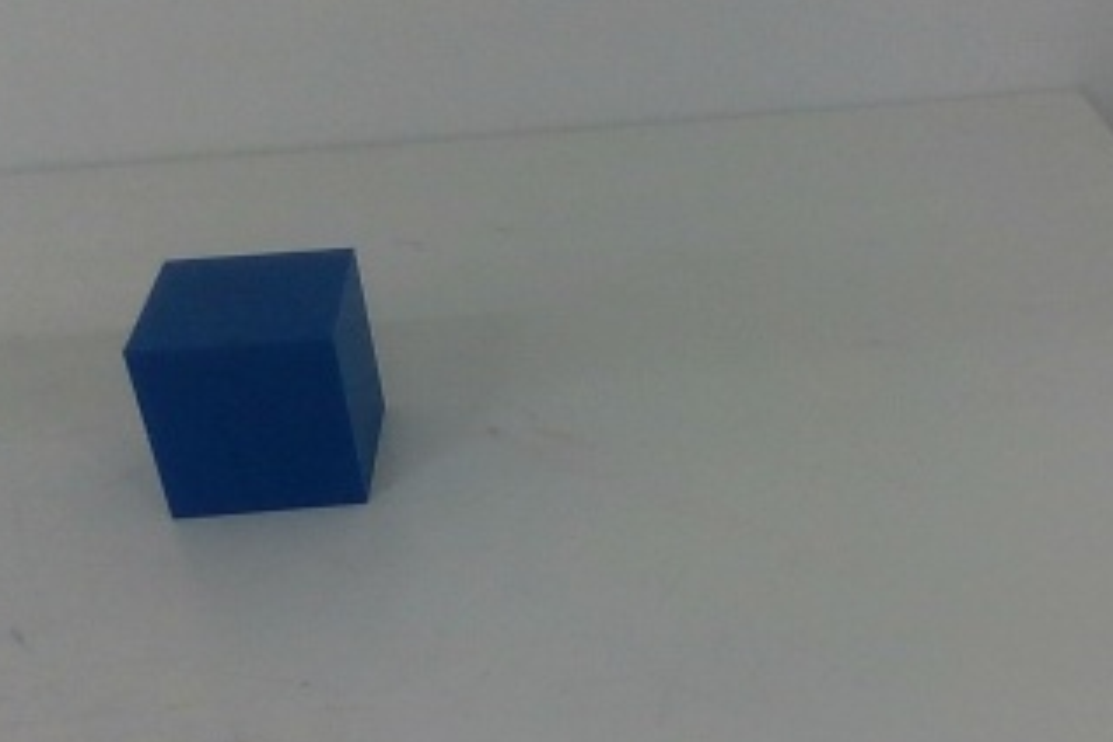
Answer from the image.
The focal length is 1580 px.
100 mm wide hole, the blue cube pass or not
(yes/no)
yes
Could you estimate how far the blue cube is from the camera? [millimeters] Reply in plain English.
From the viewpoint of this photo, the blue cube is 391 mm away.
